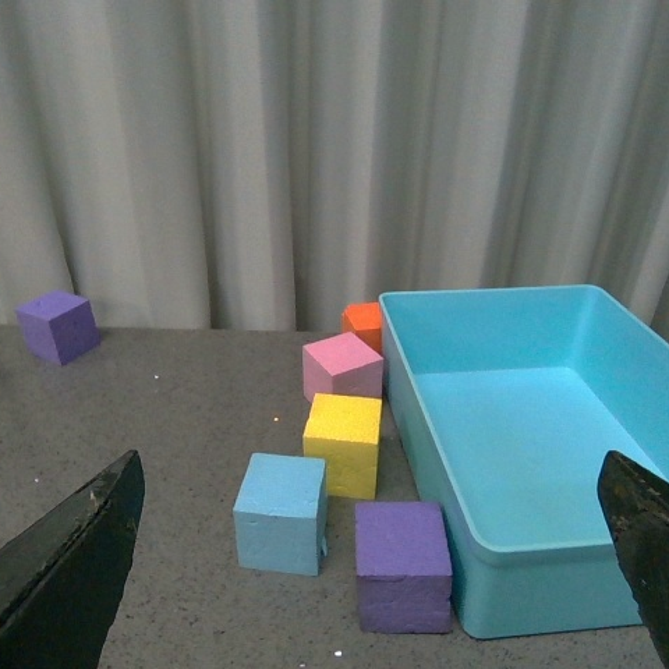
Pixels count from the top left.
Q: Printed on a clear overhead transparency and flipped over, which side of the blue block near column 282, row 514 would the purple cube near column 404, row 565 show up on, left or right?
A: left
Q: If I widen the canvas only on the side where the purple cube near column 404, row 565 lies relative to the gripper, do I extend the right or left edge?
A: right
